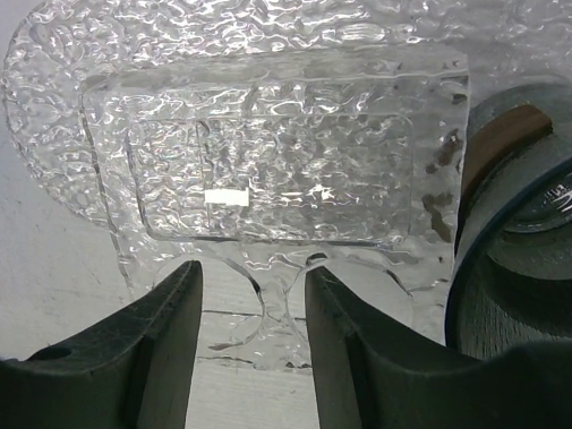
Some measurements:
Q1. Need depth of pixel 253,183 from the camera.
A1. It's roughly 12.0 cm from the lens.

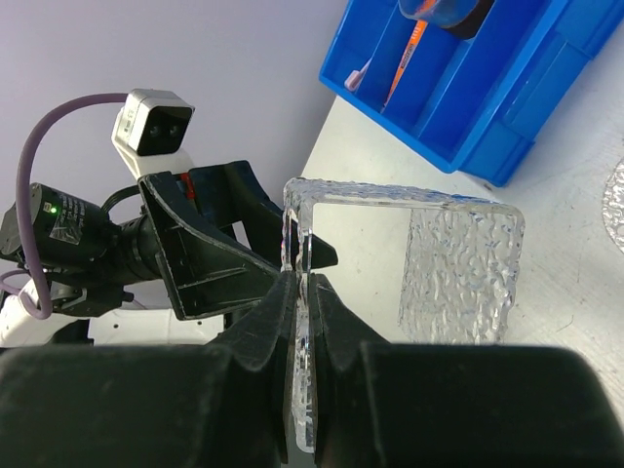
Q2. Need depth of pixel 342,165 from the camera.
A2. It's roughly 66.6 cm from the lens.

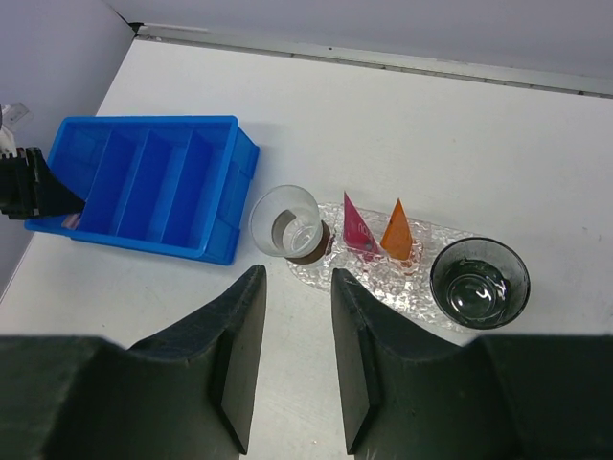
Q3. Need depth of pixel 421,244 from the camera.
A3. It's roughly 46.7 cm from the lens.

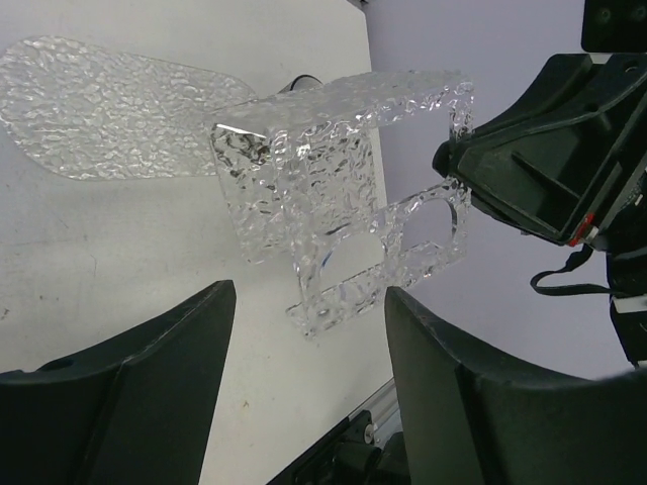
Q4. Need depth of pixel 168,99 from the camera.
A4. It's roughly 40.2 cm from the lens.

